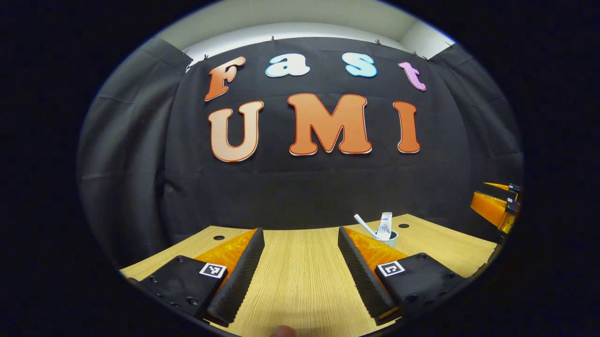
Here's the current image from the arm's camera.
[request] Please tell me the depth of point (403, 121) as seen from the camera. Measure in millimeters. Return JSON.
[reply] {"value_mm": 620}
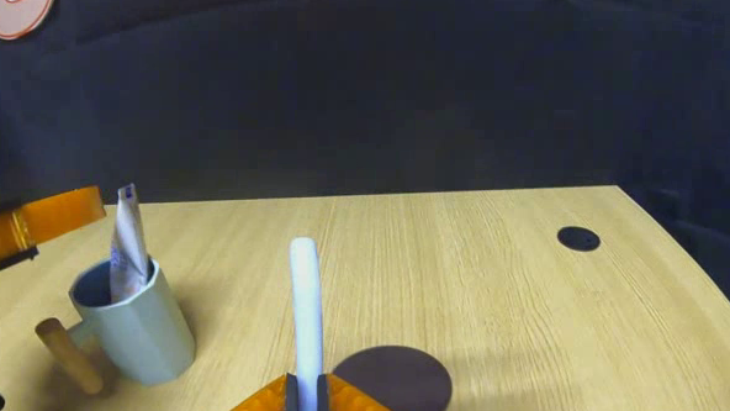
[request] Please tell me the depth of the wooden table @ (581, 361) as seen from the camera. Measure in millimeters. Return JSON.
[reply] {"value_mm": 231}
